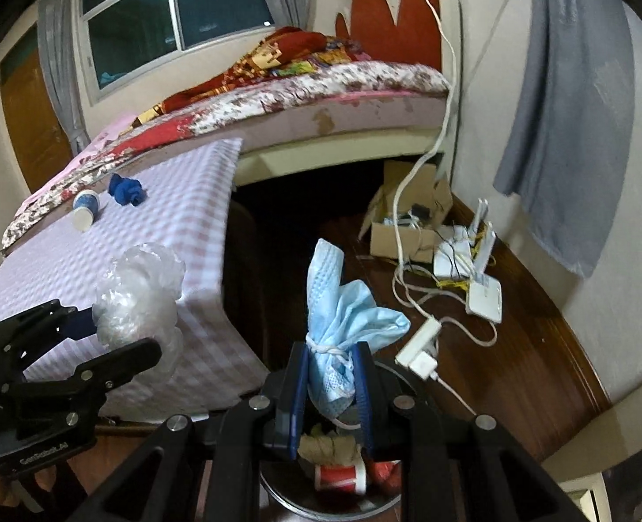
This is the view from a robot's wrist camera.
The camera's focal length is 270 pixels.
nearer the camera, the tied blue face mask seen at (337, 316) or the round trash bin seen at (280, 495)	The tied blue face mask
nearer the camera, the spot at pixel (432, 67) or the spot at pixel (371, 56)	The spot at pixel (432, 67)
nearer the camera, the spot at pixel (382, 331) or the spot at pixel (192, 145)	The spot at pixel (382, 331)
